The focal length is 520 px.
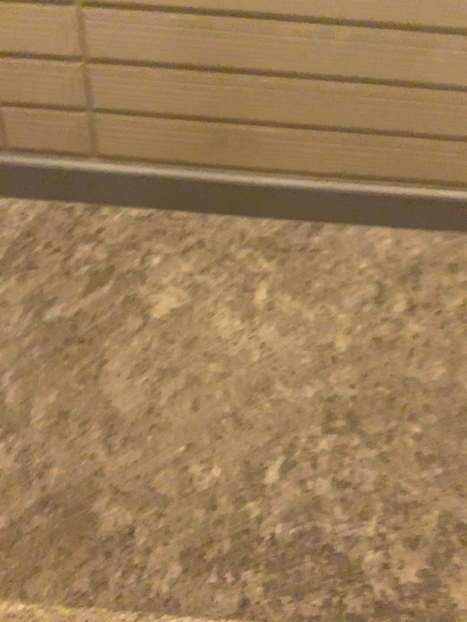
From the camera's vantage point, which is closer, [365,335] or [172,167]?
[365,335]

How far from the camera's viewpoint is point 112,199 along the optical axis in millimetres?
3670

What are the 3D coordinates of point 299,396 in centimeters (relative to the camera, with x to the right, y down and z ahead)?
(31, 43, 241)

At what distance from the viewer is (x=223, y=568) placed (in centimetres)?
176

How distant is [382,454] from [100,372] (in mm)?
1328

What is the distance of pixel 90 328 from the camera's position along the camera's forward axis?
8.87 ft

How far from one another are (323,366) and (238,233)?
133 cm

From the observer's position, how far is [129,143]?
344 cm

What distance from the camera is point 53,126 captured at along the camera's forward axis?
3.41 meters

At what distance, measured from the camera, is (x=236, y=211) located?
368 cm

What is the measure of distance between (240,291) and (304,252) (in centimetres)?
64

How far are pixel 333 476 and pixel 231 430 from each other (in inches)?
18.2

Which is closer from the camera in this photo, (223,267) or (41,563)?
(41,563)

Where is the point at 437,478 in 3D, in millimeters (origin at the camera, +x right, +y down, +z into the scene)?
(834, 709, 2100)

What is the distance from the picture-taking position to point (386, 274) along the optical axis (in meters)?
3.30

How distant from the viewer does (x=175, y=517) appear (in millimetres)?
1897

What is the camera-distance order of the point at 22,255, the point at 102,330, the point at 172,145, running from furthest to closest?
the point at 172,145 > the point at 22,255 > the point at 102,330

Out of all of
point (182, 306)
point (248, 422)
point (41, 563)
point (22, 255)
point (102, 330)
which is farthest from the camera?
point (22, 255)

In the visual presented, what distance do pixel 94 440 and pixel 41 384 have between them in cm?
43

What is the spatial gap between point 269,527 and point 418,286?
1.90m

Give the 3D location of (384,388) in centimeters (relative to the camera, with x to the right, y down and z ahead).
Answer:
(73, 41, 248)

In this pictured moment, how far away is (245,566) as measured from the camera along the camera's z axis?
1.77m

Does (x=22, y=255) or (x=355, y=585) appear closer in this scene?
(x=355, y=585)
